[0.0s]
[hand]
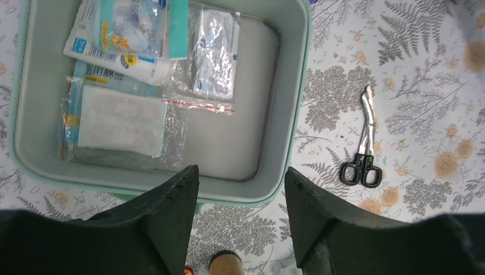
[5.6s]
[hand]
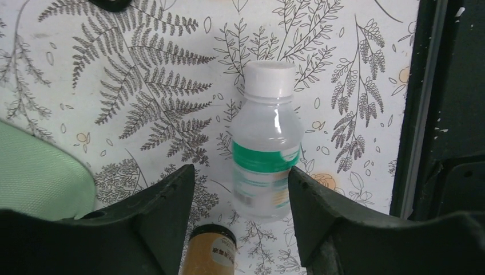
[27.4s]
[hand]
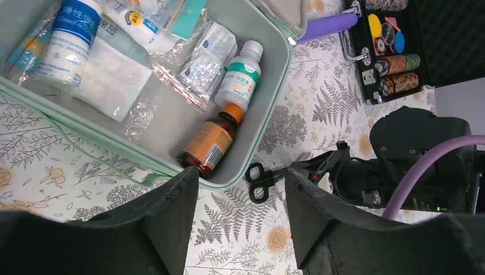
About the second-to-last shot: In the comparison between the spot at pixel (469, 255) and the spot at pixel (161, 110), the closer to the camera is the spot at pixel (469, 255).
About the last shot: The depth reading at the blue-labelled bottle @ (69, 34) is 221mm.
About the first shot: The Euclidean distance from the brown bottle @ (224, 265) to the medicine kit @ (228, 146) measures 146mm.
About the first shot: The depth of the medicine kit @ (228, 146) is 315mm.
